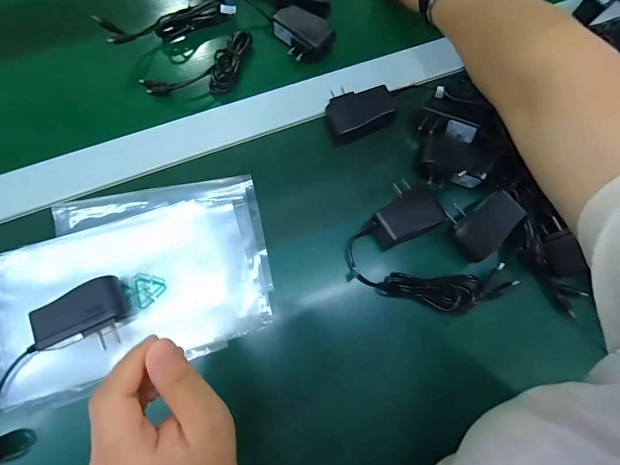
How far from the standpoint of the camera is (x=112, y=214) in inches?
13.87

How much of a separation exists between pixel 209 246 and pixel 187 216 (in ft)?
0.13

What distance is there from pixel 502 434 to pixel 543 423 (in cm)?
2.9

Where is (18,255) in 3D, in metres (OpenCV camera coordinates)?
(-0.284, 0.022, 0.330)

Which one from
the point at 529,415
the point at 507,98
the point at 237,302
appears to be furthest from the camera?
the point at 237,302

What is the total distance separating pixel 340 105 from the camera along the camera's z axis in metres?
0.38

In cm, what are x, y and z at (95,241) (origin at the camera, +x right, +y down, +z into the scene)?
(-21.6, 1.0, 34.1)

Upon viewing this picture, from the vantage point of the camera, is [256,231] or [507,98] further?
[256,231]

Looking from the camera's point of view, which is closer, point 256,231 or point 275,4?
point 256,231

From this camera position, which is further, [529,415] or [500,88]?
[500,88]

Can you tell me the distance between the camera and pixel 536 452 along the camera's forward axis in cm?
19.3

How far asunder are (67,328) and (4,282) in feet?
0.30

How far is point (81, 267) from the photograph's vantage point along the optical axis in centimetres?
33.1

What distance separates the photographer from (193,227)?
13.79 inches

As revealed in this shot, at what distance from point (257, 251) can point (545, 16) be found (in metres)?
0.31

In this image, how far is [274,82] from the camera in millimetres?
437

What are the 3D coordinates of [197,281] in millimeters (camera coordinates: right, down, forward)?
(-114, 49, 344)

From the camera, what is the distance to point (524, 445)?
0.20 m

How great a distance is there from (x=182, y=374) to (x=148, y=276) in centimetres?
17.9

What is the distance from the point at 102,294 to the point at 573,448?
1.156 ft

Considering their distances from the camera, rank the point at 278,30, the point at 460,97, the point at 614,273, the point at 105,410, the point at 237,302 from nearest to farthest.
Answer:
the point at 105,410 → the point at 614,273 → the point at 237,302 → the point at 460,97 → the point at 278,30

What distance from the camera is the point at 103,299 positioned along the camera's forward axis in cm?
30.2

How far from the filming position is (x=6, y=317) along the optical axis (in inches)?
12.46
